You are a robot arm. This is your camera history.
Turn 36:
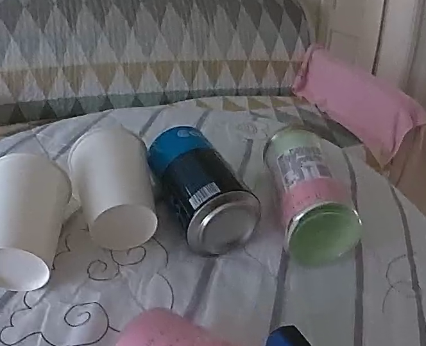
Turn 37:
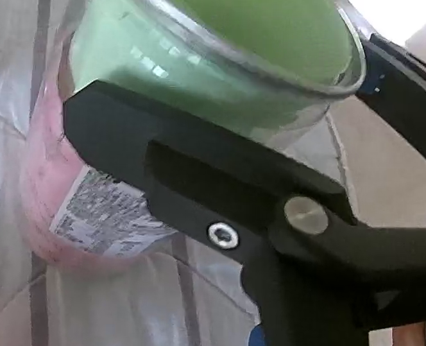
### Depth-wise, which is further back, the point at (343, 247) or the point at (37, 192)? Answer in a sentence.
Between the point at (343, 247) and the point at (37, 192), the one lying at greater depth is the point at (37, 192).

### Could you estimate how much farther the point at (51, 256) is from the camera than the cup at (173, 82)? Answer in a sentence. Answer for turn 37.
Measured from the camera, the point at (51, 256) sits behind the cup at (173, 82) by 70 millimeters.

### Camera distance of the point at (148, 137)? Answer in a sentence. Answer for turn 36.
The point at (148, 137) sits 455 millimeters from the camera.

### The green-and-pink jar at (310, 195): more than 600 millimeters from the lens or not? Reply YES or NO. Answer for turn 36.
NO

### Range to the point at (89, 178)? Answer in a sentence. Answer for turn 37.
The range from the camera to the point at (89, 178) is 100 millimeters.

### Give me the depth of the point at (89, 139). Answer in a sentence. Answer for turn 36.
The range from the camera to the point at (89, 139) is 312 millimeters.

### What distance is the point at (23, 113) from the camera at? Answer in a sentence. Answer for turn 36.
The depth of the point at (23, 113) is 1192 millimeters.

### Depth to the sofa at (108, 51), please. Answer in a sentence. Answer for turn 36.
The sofa at (108, 51) has a depth from the camera of 1271 millimeters.

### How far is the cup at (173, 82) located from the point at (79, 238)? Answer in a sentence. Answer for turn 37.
The estimated distance from the point at (79, 238) to the cup at (173, 82) is 73 millimeters.

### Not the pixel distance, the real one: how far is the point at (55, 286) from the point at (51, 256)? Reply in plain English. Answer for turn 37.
Straight-line distance, the point at (55, 286) to the point at (51, 256): 15 millimeters.

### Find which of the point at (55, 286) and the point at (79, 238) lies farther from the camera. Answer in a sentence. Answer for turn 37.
Ranking the point at (55, 286) and the point at (79, 238) by depth, the farther comes out as the point at (55, 286).

